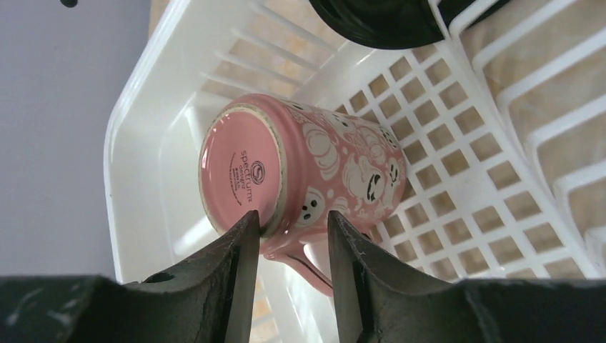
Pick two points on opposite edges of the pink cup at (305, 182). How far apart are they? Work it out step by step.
Actual span ≈ 12.0 cm
Opposite edges: (210, 128), (376, 223)
Span in the image = √((376 − 210)² + (223 − 128)²) = 191 px
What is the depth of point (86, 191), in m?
0.573
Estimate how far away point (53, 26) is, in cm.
49.5
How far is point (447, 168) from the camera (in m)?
0.204
